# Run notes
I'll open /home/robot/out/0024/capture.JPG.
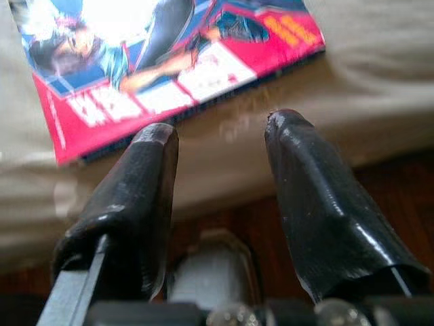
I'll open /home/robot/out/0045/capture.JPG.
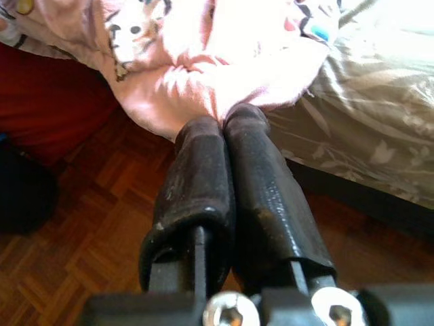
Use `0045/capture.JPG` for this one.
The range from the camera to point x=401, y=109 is 37.0 centimetres.
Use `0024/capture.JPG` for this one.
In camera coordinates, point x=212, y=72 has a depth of 19.3 centimetres.
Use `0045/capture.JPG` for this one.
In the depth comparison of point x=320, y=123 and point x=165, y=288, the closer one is point x=165, y=288.
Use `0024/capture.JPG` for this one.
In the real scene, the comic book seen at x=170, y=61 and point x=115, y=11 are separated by 6.9 centimetres, point to point.
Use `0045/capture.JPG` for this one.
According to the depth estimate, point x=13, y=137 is 80.3 centimetres from the camera.
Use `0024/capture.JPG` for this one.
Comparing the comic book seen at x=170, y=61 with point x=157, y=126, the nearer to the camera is point x=157, y=126.
